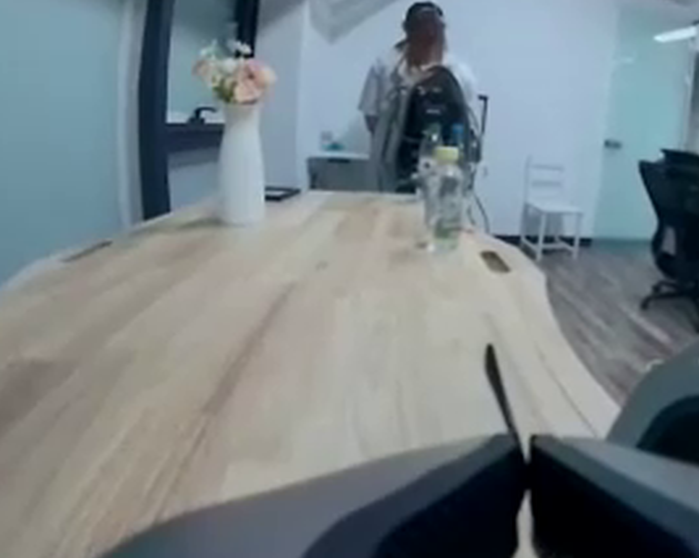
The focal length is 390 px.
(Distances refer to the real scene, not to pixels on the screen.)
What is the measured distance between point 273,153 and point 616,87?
2912mm

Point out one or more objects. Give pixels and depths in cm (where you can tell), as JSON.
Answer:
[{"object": "person", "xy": [422, 100]}, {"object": "bottle", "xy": [443, 197], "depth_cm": 63.9}, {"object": "table", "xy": [197, 352], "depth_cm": 38.3}]

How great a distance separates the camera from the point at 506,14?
2.663 metres

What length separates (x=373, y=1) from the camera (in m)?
2.789

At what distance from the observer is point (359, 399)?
305 mm

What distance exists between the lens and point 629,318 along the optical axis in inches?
73.98

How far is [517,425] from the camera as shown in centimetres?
25.3

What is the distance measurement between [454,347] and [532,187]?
3.212 meters

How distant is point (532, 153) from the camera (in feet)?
9.858

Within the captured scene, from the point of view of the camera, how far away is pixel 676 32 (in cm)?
240.3

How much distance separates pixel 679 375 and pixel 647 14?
163.65 inches

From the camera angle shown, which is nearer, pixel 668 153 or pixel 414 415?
pixel 414 415

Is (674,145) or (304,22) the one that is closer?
(304,22)

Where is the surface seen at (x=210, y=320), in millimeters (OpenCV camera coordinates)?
(-146, 44, 443)

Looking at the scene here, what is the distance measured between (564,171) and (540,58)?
3.349 feet

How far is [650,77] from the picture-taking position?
2.593 metres

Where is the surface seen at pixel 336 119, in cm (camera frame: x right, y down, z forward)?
(-15.4, -124.7, 310.7)
